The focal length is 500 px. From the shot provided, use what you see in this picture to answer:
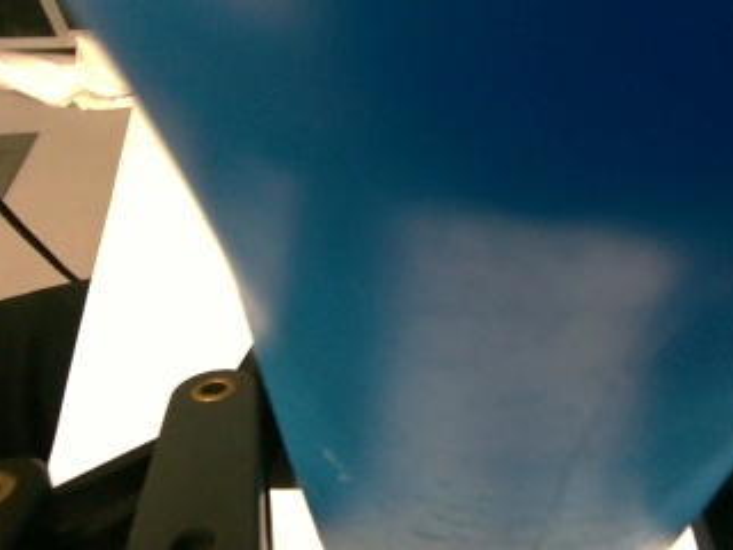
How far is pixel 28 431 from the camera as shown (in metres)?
0.366

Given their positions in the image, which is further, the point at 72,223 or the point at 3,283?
the point at 72,223

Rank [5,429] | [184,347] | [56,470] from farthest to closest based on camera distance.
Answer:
1. [5,429]
2. [184,347]
3. [56,470]

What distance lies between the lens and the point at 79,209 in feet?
4.613

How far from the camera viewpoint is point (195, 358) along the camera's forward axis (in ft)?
0.847

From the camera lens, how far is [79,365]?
0.258 m

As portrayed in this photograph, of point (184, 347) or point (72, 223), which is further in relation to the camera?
point (72, 223)

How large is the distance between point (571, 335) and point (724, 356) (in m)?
0.015

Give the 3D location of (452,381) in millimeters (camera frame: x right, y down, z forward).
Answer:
(9, 11, 53)

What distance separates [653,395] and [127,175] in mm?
378

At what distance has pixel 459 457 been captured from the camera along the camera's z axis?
0.061 meters

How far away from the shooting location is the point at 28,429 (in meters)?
0.368

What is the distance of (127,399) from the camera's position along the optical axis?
24.4 cm

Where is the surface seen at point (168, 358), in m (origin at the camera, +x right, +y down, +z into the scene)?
(-0.099, 0.042, 0.259)

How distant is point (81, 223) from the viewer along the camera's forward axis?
136.8cm

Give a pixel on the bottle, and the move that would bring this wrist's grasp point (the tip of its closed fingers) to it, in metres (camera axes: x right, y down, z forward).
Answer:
(521, 228), offset (-0.005, -0.010, -0.070)

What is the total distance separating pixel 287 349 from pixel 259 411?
23mm

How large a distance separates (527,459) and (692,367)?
2.2 cm
